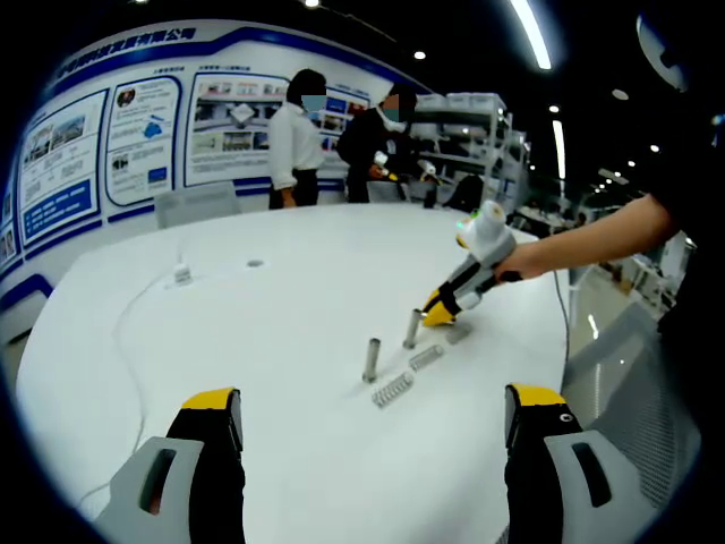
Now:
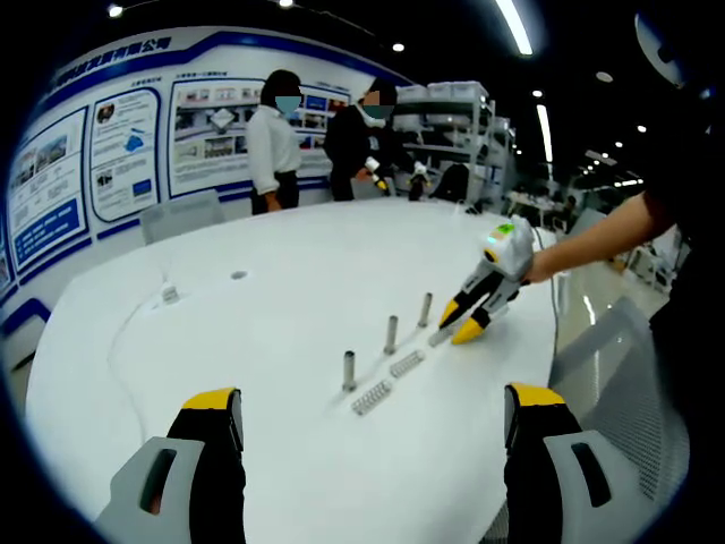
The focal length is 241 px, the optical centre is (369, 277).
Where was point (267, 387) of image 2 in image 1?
[283, 373]
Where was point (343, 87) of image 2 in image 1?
[363, 91]
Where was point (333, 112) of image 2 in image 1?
[352, 115]
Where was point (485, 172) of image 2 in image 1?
[499, 185]
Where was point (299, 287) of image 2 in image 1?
[317, 279]
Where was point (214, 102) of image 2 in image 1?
[235, 96]
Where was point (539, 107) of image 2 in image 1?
[555, 122]
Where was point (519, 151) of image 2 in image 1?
[533, 166]
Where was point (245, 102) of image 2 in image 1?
[266, 99]
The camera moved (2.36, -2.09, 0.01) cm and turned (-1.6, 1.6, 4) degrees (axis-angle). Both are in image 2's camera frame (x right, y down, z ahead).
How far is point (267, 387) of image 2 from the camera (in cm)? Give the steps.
Match in image 1: (283, 373)
Lens distortion: too large to triangulate
Estimated depth ≈ 25.0 cm
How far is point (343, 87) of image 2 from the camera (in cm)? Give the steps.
Match in image 1: (363, 91)
Lens distortion: too large to triangulate
Estimated depth ≈ 214.8 cm
